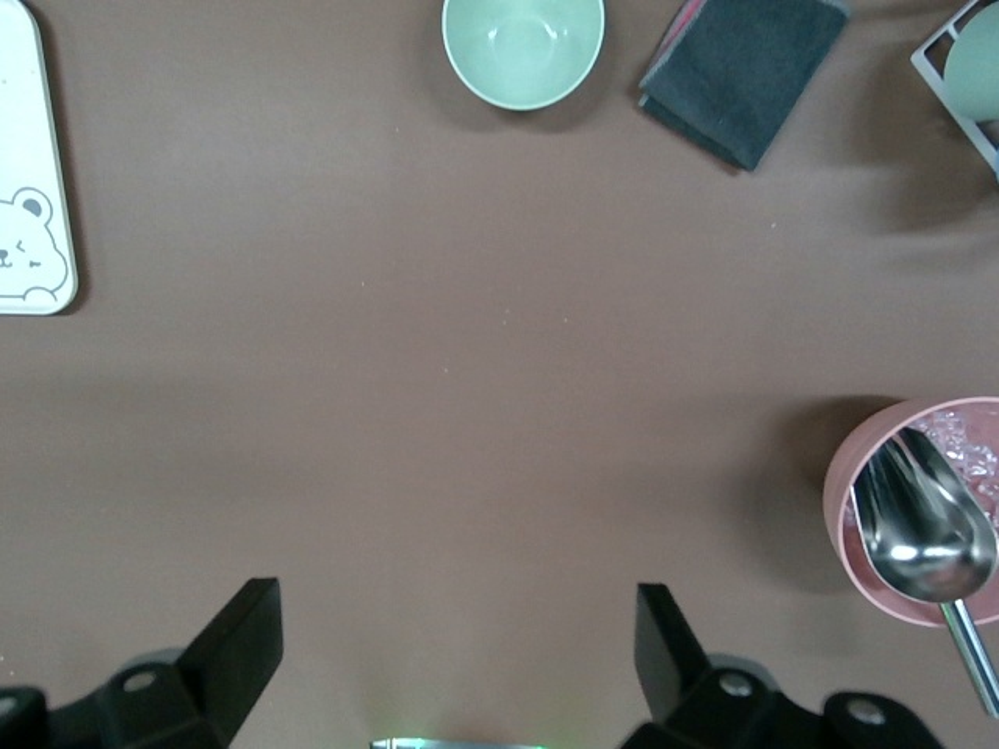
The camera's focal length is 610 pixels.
1. how far to the green bowl at [522, 53] from gripper tips in each direction
A: 29 millimetres right / 279 millimetres up / 350 millimetres forward
B: 29 millimetres left / 279 millimetres up / 350 millimetres forward
C: 29 millimetres left / 279 millimetres down / 350 millimetres forward
D: 29 millimetres right / 279 millimetres down / 350 millimetres forward
A
2. What's the fingertip-to-target distance if the target is the pink bowl at [859, 453]?
A: 843 millimetres
B: 1657 millimetres
C: 429 millimetres
D: 3259 millimetres
C
